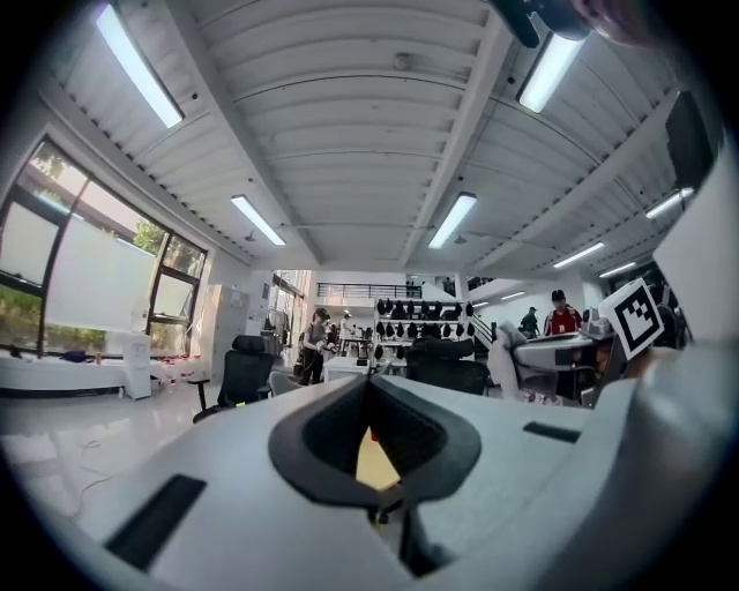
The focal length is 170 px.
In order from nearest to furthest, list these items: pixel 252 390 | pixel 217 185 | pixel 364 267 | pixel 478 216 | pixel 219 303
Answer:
pixel 252 390 → pixel 217 185 → pixel 478 216 → pixel 219 303 → pixel 364 267

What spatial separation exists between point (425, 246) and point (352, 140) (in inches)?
96.10

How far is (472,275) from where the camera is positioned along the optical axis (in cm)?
394.3

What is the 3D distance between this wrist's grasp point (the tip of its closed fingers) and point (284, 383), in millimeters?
1750

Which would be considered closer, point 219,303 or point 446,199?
point 446,199

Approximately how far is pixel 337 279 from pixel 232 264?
2.72 metres

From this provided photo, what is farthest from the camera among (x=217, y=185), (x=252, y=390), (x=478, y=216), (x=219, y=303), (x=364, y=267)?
(x=364, y=267)

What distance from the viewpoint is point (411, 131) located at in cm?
122.2

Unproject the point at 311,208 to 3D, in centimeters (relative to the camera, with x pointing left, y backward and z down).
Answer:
(82.5, -234.8, -119.9)

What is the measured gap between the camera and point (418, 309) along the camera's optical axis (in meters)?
3.38

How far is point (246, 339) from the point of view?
5.113ft

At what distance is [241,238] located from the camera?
309.4 centimetres

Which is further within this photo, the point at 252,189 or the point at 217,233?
the point at 217,233

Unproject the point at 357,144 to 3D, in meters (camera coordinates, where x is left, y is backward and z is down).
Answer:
(0.100, -1.392, -1.399)

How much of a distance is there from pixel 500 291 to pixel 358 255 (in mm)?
4048

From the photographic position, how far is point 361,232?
2981 millimetres

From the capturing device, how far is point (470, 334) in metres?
3.13

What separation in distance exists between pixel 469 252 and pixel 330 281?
3.62 meters

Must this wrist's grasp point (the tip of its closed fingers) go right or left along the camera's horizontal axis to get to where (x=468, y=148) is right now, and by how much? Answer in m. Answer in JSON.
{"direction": "right", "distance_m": 0.978}

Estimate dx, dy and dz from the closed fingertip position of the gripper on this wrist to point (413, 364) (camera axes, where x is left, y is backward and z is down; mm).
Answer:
(-552, -1885, 845)

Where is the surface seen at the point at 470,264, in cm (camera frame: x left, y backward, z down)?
(-256.0, -397.9, -63.9)

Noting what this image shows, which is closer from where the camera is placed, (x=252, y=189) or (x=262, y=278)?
(x=252, y=189)

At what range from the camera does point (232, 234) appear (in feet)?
9.61

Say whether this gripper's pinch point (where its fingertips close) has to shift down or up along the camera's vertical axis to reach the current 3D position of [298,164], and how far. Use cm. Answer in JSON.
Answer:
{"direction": "up", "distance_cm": 142.2}

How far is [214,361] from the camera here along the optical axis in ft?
7.99

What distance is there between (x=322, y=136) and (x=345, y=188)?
73.3cm

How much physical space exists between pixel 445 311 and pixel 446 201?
85.79 inches
